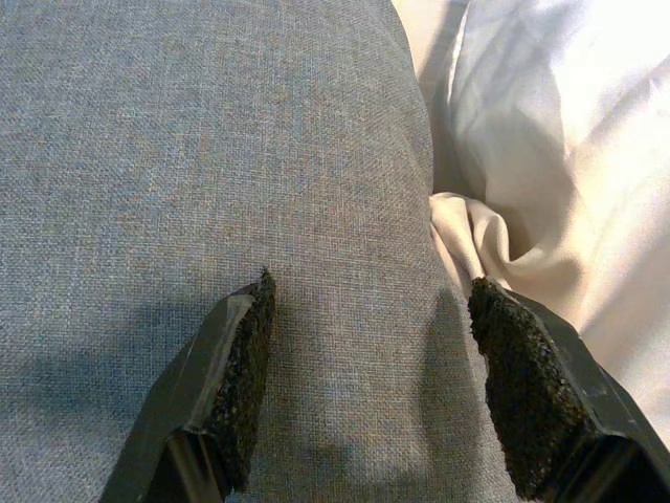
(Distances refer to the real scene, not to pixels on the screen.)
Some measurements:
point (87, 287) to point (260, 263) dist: 4.2 cm
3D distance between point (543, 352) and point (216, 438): 6.0 cm
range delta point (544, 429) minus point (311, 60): -6.8 cm
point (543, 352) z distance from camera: 7.8 cm
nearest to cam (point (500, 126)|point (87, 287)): point (87, 287)
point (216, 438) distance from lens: 6.8 cm
